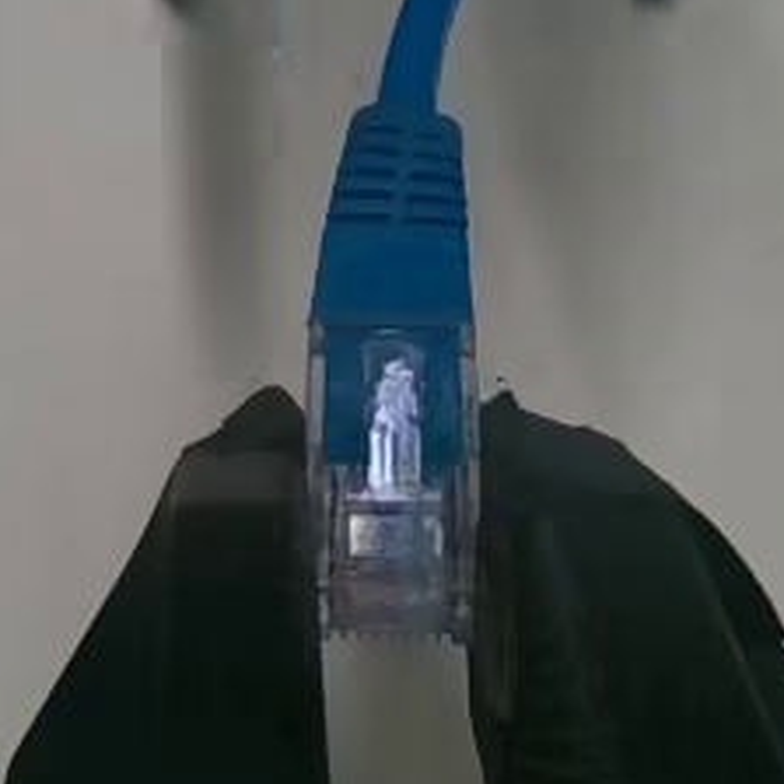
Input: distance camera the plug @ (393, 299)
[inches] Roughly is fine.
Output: Close to 4 inches.
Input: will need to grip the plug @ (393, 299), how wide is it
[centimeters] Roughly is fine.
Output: Just about 1 centimeter.
